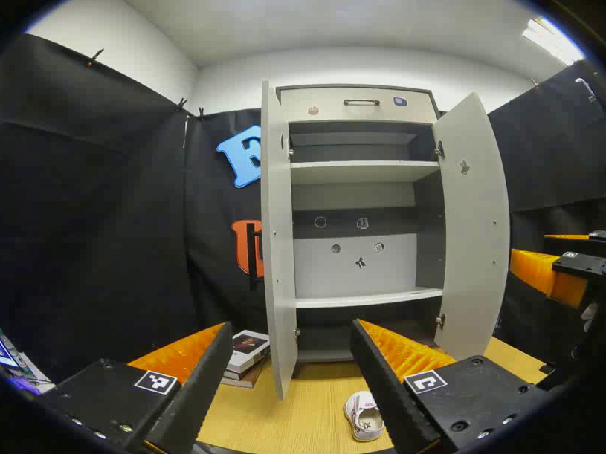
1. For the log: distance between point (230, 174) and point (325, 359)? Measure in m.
The distance is about 0.97 m.
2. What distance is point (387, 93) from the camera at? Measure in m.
I'd say 0.67 m.
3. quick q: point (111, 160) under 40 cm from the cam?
No.
